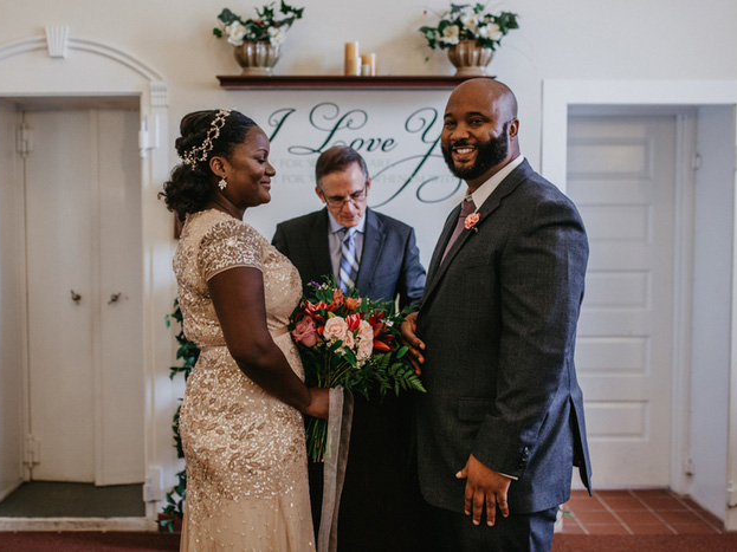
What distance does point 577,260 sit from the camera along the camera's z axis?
161cm

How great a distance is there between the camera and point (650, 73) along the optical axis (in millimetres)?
3612

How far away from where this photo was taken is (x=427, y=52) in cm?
357

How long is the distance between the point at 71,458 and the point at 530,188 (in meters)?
3.57

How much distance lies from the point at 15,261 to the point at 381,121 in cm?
238

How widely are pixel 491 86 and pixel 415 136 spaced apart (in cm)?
182

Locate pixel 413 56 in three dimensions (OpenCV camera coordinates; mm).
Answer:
(243, -1189, 3576)

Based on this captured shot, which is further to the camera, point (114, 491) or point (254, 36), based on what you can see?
point (114, 491)

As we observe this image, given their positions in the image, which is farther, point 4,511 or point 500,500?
point 4,511

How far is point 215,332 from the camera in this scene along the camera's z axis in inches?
72.3

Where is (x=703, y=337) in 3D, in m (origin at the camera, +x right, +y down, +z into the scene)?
(2.01, 0.37, 3.98)

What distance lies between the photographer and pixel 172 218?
355cm

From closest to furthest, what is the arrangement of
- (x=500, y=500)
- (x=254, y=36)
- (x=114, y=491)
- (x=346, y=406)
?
(x=500, y=500), (x=346, y=406), (x=254, y=36), (x=114, y=491)

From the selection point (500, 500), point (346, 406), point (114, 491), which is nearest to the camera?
point (500, 500)

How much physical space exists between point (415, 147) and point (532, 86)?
71cm

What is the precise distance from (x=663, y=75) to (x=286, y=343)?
2.82 m

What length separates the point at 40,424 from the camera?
4.10 meters

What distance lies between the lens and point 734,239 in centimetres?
366

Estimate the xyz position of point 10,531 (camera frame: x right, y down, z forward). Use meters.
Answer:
(-1.98, 1.41, 3.64)

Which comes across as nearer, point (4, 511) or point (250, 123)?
point (250, 123)

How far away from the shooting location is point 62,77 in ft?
11.5

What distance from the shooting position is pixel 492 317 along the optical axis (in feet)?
5.62

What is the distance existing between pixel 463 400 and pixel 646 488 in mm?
3101
